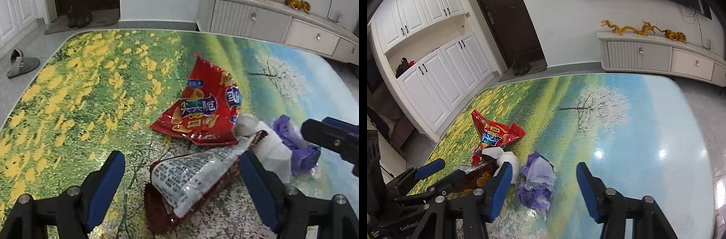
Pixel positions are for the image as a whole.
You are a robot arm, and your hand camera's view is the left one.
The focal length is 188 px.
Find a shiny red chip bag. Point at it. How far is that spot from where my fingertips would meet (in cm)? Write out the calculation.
Where the fingertips would meet: at (182, 151), depth ≈ 13.1 cm
Shiny red chip bag: at (200, 111), depth ≈ 16.9 cm
Ahead = object depth - fingertip depth = 16.9 - 13.1 = 3.8 cm
Right of the fingertips ≈ 1.7 cm
Down from the fingertips ≈ -2.7 cm
Total distance = sqrt(ahead^2 + right^2 + down^2) = sqrt(3.8^2 + 1.7^2 + (-2.7)^2) = 5.0 cm
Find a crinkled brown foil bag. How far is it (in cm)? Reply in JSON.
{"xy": [191, 187], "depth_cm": 10.7}
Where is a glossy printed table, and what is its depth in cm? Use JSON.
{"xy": [69, 92], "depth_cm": 20.7}
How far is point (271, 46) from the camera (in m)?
0.348
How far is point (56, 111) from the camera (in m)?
0.184
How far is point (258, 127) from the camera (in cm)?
15.1
